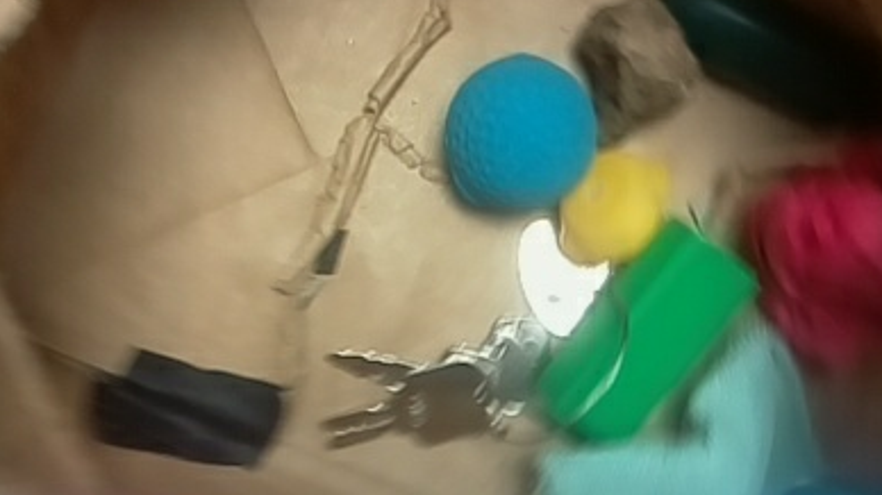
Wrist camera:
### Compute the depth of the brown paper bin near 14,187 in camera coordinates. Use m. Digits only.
0.211

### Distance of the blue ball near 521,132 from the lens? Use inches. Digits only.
7.6

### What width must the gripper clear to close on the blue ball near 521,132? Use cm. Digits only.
4.1

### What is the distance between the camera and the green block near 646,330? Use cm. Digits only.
20.1

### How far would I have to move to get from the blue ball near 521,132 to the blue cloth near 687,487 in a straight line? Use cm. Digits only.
10.2

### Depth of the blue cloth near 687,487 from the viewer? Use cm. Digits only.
19.4

